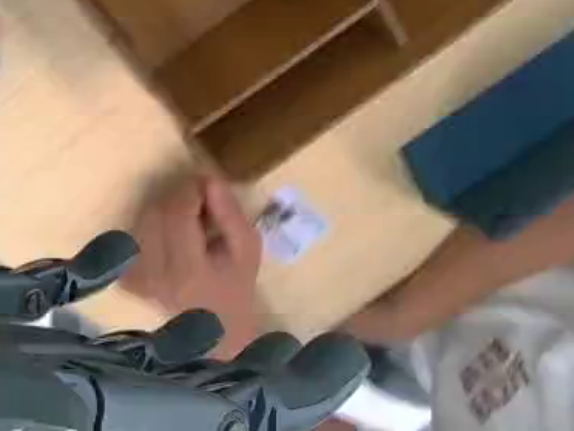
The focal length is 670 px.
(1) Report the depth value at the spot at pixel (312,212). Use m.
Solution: 0.573m
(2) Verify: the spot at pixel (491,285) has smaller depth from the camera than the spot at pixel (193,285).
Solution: no
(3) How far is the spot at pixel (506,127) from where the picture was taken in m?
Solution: 0.575m
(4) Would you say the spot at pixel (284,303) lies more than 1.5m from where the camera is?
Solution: no
